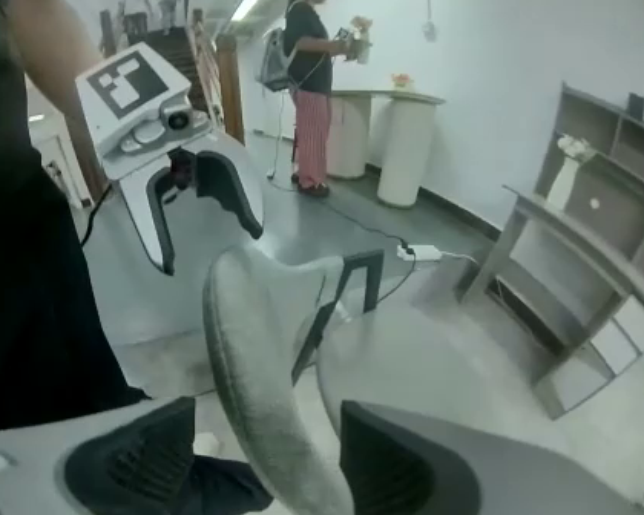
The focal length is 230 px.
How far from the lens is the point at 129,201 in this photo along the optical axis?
15.1 cm

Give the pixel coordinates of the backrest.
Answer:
(262, 371)

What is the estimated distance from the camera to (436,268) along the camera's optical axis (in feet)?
3.971

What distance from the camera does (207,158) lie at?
0.187 metres

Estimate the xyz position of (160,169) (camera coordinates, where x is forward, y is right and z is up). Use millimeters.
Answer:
(165, -135, 82)

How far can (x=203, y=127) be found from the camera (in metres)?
0.182

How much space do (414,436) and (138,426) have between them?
3.04 inches

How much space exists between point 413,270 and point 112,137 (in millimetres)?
1196

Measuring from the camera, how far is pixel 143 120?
0.140 metres

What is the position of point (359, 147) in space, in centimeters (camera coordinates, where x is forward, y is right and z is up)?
(211.6, 36.9, 100.5)

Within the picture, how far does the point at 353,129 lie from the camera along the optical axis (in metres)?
1.994

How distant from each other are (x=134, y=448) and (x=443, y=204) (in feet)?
7.102

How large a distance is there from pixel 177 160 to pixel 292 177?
202.0cm

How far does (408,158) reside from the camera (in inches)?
62.24

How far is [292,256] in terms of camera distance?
1.154 metres
